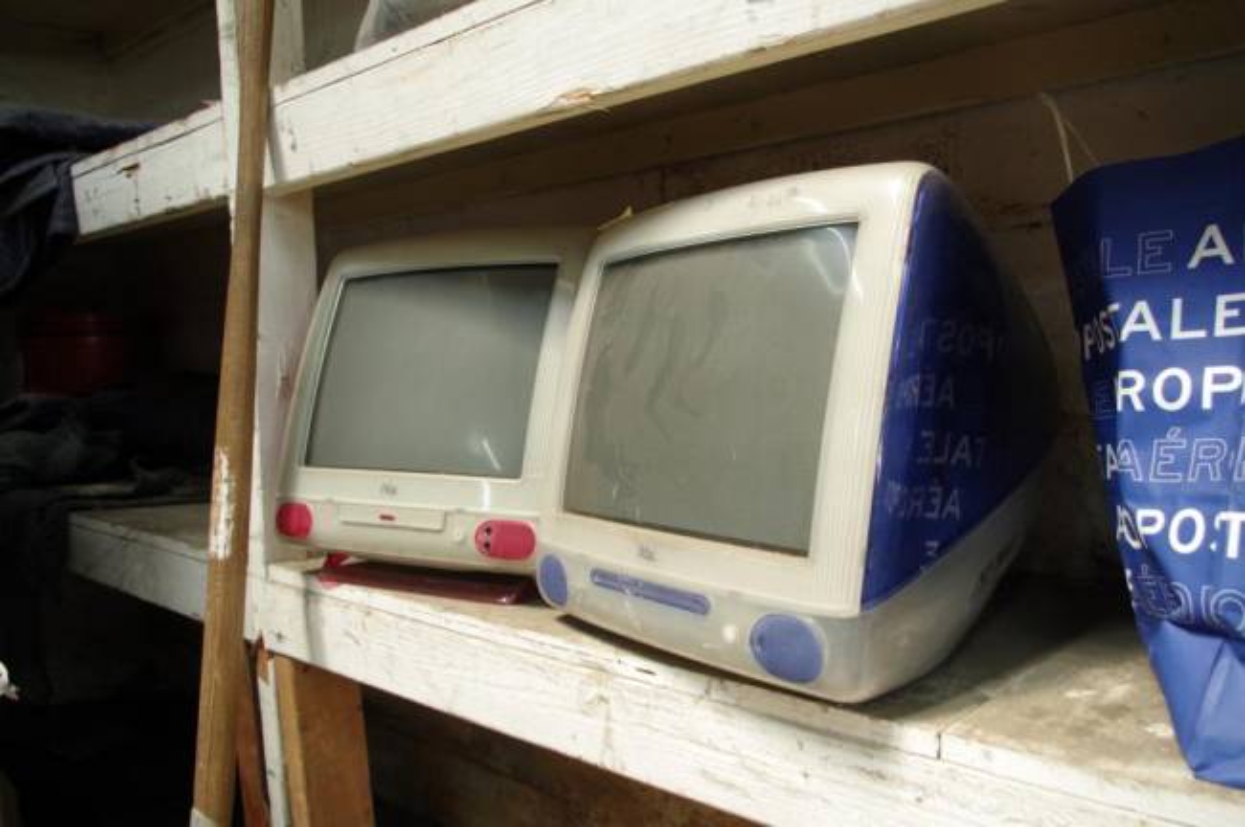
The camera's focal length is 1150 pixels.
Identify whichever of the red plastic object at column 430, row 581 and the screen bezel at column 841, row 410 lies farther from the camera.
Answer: The red plastic object.
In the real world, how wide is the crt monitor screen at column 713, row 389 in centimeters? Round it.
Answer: 23 centimeters.
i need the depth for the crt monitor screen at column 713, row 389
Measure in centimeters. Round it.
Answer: 83 centimeters.
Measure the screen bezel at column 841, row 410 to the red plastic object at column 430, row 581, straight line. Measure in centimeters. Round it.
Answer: 50 centimeters.
